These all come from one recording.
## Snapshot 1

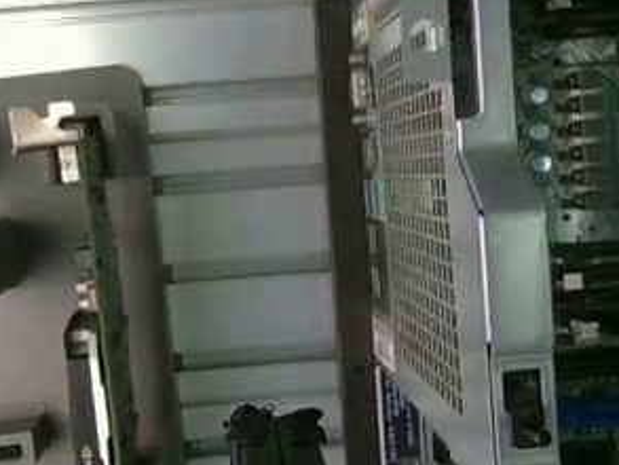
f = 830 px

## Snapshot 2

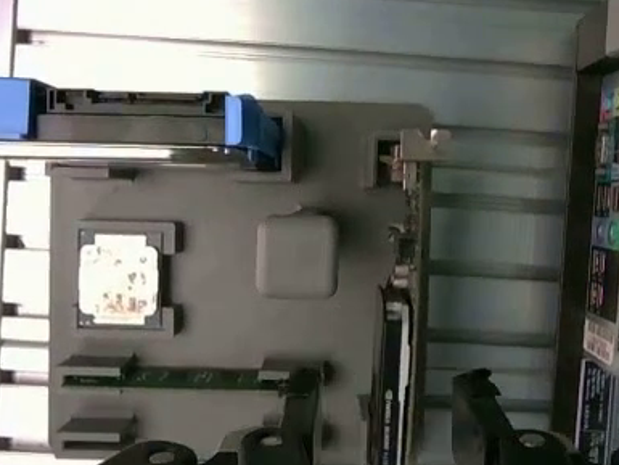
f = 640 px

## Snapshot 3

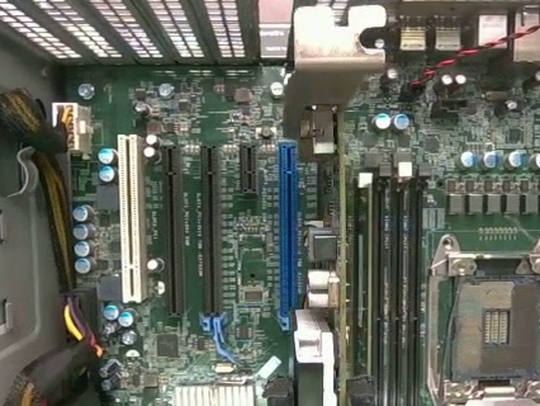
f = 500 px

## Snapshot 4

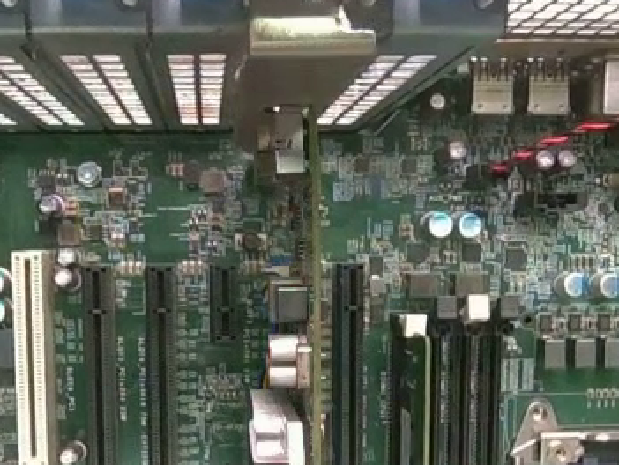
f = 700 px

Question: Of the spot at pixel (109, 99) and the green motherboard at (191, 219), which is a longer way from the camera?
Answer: The green motherboard at (191, 219)

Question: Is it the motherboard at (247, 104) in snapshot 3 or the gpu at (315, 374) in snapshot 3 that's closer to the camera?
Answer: The gpu

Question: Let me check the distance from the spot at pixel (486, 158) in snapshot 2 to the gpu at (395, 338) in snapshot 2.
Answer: 13.2 cm

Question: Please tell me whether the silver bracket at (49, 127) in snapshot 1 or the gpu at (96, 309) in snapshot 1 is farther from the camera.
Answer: The gpu

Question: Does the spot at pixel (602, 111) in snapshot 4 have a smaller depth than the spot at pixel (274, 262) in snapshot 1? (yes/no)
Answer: Yes

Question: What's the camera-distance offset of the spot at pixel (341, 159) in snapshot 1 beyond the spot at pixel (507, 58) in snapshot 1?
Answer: 13.3 cm

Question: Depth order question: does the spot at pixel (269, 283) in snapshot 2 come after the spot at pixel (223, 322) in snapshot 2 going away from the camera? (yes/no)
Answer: No

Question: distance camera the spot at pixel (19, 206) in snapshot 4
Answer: 21.9 cm

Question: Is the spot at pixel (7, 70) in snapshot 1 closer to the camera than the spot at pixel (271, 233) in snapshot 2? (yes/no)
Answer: No

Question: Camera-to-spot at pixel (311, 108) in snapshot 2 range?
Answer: 36.1 cm

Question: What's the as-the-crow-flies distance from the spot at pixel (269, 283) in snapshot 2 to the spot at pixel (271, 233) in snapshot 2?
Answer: 1.8 cm

